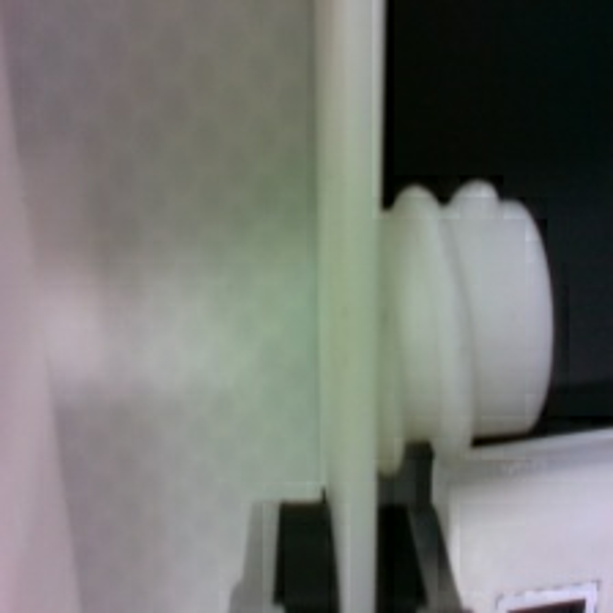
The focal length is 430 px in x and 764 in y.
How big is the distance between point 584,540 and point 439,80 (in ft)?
0.231

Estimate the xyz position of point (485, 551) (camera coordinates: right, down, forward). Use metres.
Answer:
(0.041, 0.033, 0.102)

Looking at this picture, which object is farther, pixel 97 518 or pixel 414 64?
pixel 97 518

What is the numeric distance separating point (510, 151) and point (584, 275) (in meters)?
0.027

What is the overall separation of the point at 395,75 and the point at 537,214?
0.128ft

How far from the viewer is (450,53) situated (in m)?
0.092

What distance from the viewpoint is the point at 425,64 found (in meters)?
0.092

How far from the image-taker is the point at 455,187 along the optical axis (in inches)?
3.85

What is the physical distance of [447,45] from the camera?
0.302ft

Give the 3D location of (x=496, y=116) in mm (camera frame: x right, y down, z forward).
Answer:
(41, -23, 96)

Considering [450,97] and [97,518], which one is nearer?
[450,97]

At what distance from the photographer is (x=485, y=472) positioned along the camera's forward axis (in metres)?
0.099

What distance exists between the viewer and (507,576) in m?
0.103

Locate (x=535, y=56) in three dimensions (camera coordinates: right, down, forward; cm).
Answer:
(4.9, -3.0, 9.4)

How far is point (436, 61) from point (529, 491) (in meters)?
0.059

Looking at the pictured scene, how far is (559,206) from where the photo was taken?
10.1 cm

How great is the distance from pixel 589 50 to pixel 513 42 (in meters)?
0.018

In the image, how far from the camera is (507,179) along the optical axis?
0.323ft

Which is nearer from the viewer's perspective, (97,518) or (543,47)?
(543,47)

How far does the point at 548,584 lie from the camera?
10.4 centimetres
